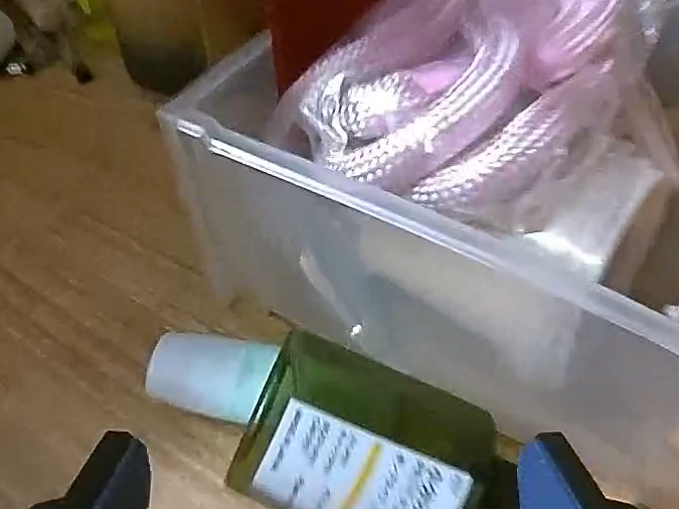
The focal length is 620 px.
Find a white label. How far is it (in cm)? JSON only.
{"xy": [371, 467], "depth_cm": 12.0}
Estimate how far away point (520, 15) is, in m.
0.147
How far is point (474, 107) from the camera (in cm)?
12.3
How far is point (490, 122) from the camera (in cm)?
12.3
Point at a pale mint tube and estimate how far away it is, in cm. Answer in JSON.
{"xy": [210, 371], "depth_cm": 16.9}
